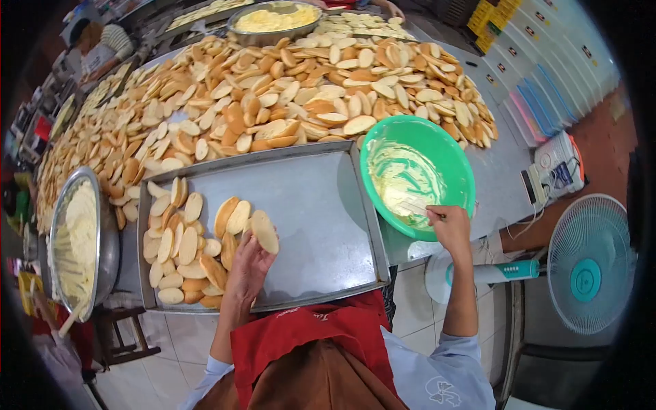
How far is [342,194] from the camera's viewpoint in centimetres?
52.3

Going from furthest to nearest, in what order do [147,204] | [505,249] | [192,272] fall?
[505,249] > [147,204] > [192,272]

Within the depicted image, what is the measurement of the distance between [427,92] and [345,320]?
67.9 cm

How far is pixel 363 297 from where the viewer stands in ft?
1.511

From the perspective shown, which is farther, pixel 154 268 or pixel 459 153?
pixel 459 153

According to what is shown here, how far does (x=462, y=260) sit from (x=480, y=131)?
22.48 inches

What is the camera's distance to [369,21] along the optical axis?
80.2 cm

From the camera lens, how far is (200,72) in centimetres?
56.6

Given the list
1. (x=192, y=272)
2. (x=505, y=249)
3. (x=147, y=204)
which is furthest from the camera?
(x=505, y=249)

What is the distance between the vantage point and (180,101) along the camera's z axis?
531mm

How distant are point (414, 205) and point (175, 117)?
763 millimetres

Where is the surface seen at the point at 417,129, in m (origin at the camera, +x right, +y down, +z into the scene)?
(0.250, -0.187, 0.495)

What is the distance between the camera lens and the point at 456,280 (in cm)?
29.9

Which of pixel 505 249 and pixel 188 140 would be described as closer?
pixel 188 140

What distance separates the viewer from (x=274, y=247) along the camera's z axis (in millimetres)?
368

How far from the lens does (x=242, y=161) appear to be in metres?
0.497

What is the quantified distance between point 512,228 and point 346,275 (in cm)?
107.9

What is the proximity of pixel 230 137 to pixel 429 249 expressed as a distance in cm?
60.2

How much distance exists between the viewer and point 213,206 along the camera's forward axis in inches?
18.96

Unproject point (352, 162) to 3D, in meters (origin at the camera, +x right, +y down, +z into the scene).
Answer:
(0.080, -0.099, 0.555)

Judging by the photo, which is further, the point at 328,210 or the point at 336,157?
the point at 336,157

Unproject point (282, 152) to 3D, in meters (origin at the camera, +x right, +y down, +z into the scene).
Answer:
(-0.097, -0.116, 0.498)

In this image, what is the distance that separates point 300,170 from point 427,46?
2.259ft
